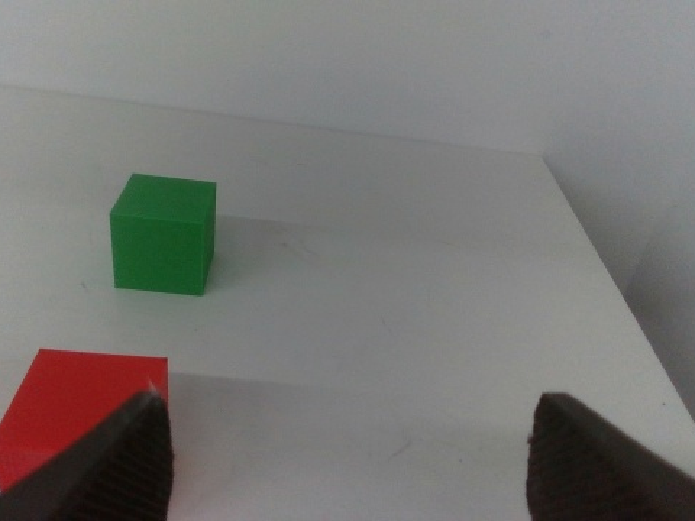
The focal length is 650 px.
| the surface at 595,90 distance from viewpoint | 0.627 metres |
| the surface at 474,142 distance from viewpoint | 0.653 metres |
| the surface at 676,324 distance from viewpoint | 0.665 metres |
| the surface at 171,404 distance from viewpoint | 0.302 metres |
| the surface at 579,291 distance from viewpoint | 0.448 metres |
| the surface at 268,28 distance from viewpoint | 0.590 metres |
